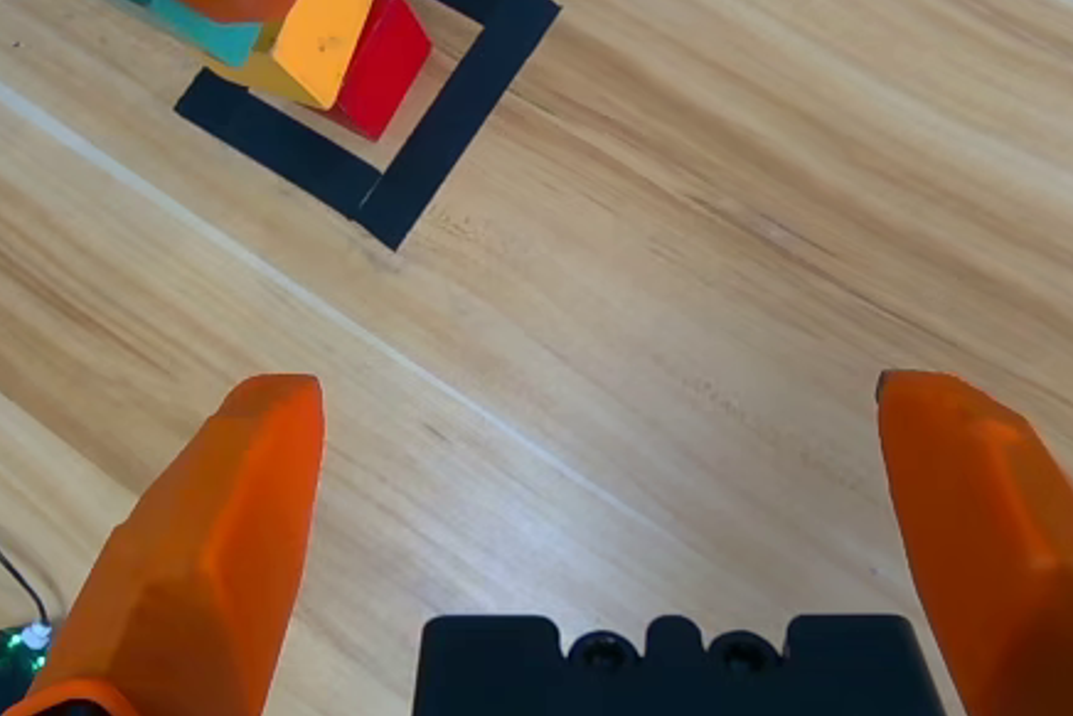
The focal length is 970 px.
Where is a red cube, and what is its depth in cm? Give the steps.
Position in the image: (397, 47)
Endpoints: (362, 135), (404, 1)
Apparent size = √((404 − 362)² + (135 − 1)²) = 140 px
Actual size ≈ 4.5 cm
Distance = focal length × actual size ÷ apparent size = 970 × 4.5 ÷ 140 = 31.2 cm
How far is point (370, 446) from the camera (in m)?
0.321
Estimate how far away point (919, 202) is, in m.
0.307
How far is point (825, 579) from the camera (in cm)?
29.6
